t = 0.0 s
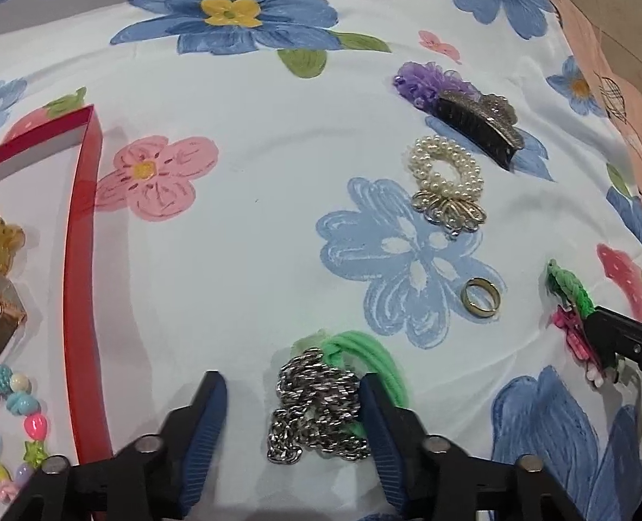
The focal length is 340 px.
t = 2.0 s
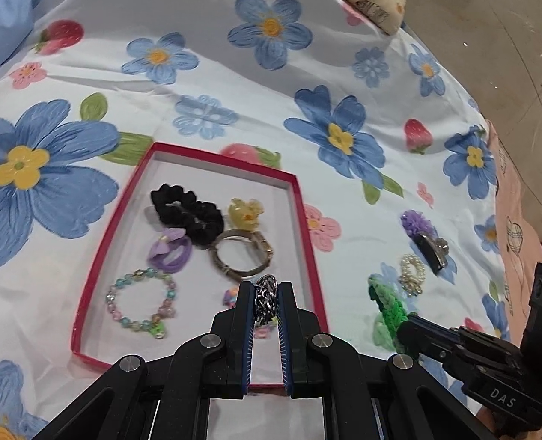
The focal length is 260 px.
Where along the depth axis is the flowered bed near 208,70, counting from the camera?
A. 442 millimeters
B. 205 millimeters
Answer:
A
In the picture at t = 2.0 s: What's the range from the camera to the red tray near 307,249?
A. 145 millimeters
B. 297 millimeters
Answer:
B
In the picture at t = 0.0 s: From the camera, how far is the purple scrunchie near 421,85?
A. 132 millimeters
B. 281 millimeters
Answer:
B
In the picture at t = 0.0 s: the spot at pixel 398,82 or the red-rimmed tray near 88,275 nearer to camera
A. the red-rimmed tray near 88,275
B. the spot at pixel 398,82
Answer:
A
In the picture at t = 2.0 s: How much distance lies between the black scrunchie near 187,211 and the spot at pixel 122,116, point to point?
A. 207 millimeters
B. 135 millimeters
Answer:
A
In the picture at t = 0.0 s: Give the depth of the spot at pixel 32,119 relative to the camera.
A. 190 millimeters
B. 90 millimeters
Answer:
A
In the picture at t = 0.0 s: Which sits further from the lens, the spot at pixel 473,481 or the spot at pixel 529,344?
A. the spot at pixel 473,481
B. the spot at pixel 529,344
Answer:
B
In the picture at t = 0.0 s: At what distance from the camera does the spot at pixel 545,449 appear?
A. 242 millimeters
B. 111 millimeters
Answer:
B
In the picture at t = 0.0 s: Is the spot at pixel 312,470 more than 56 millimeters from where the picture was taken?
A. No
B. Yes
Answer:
B
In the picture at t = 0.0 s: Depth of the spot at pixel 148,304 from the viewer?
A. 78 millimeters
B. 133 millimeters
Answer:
B
